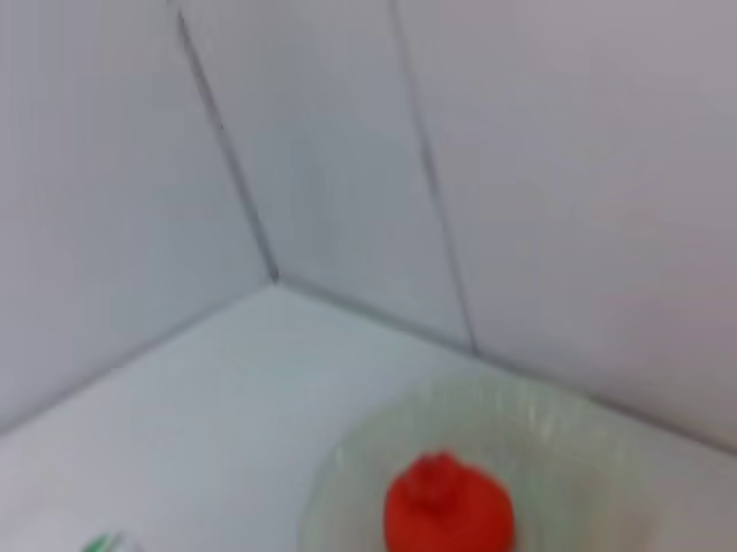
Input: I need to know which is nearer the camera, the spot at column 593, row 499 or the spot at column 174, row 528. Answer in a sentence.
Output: The spot at column 593, row 499 is closest.
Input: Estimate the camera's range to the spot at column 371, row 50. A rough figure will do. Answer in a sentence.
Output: I'd estimate 0.58 m.
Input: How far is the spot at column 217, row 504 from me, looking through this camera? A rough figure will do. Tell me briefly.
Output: Depth: 0.59 m.
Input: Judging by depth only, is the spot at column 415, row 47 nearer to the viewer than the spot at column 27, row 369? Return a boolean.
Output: true
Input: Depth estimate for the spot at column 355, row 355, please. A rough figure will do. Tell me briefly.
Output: Depth: 0.73 m.
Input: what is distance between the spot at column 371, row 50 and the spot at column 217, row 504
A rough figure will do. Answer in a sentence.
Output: It's about 0.40 m.
